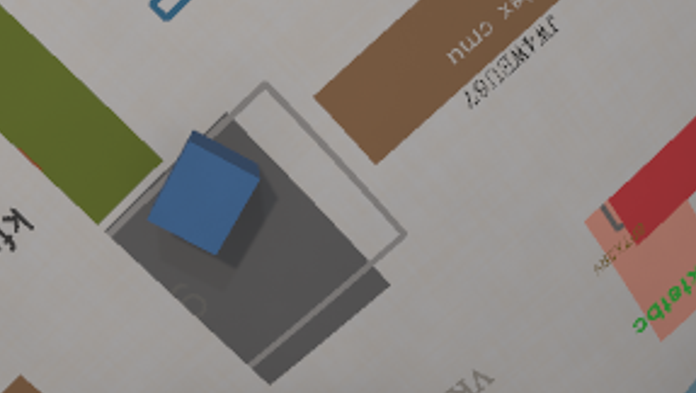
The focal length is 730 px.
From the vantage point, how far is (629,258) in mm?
262

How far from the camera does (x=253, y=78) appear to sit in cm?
22.5

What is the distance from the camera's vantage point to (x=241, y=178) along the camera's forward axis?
212 mm

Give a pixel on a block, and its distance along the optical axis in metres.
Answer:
[204,192], 0.211 metres

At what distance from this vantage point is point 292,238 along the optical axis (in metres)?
0.241

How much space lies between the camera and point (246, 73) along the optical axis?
224mm
